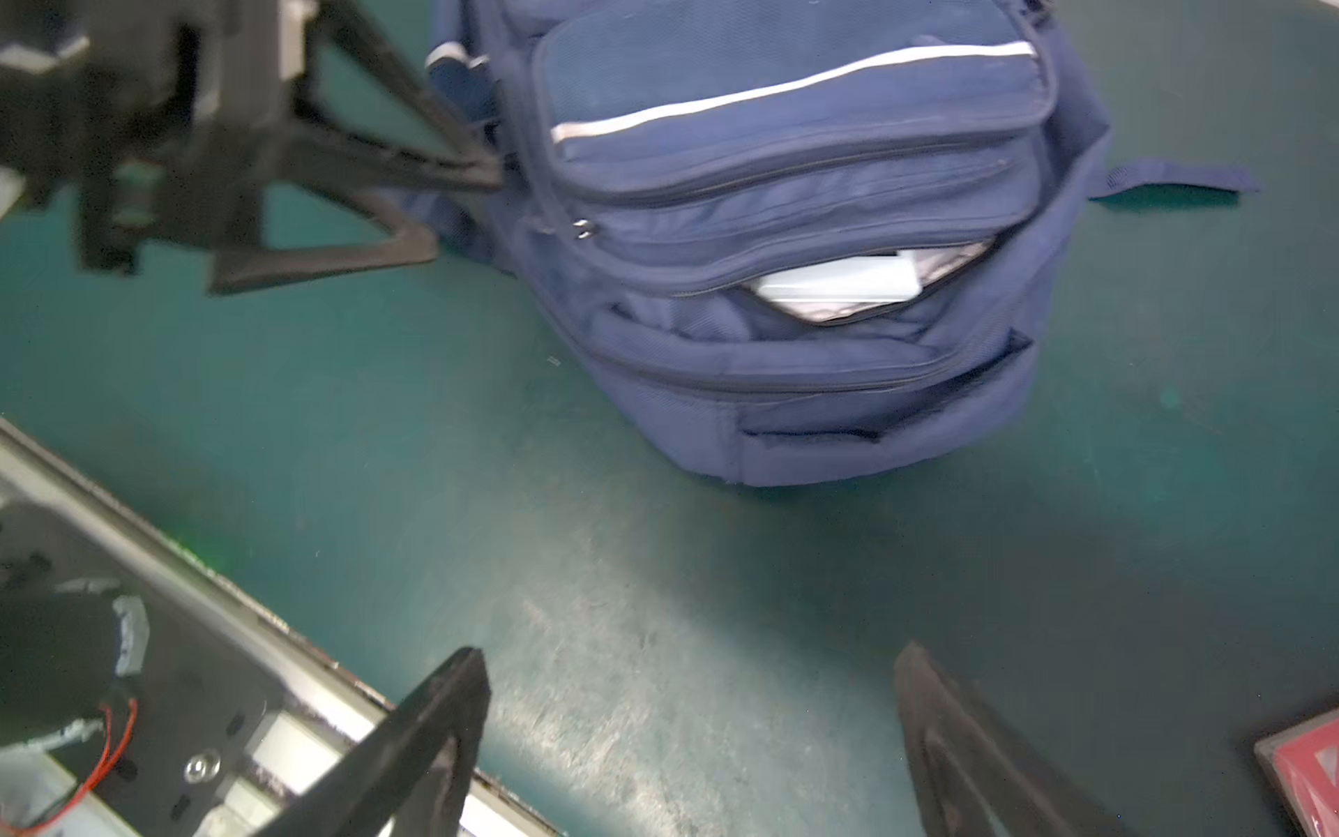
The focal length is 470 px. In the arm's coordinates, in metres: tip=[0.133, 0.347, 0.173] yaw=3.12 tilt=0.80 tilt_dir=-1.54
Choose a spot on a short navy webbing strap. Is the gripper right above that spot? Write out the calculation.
Short navy webbing strap: pixel (1141, 172)
Going straight down, the gripper lands at: (695, 616)
Offset right in the image ~ 0.307 m
Offset up in the image ~ 0.259 m
Image right, in the arm's axes = (cos(yaw), sin(yaw)) = (cos(3.12), sin(3.12)) = (-1.000, 0.022)
Image up, in the arm's axes = (-sin(yaw), cos(yaw)) = (-0.022, -1.000)
Move = offset right * image right + offset up * image up = 0.307 * (-1.000, 0.022) + 0.259 * (-0.022, -1.000) = (-0.313, -0.252) m
Target = tip + move = (0.133, 0.347) + (-0.313, -0.252) = (-0.180, 0.095) m
Distance to move = sqrt((-0.313)**2 + (-0.252)**2) = 0.402 m
Lined up (within 0.02 m)? 0.402 >= 0.02, so no
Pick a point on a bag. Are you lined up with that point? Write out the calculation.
Bag: pixel (722, 141)
Going straight down, the gripper lands at: (695, 616)
Offset right in the image ~ 0.017 m
Offset up in the image ~ 0.179 m
Image right, in the arm's axes = (cos(yaw), sin(yaw)) = (cos(3.12), sin(3.12)) = (-1.000, 0.022)
Image up, in the arm's axes = (-sin(yaw), cos(yaw)) = (-0.022, -1.000)
Move = offset right * image right + offset up * image up = 0.017 * (-1.000, 0.022) + 0.179 * (-0.022, -1.000) = (-0.021, -0.179) m
Target = tip + move = (0.133, 0.347) + (-0.021, -0.179) = (0.112, 0.168) m
Distance to move = sqrt((-0.021)**2 + (-0.179)**2) = 0.180 m
Lined up (within 0.02 m)? 0.180 >= 0.02, so no
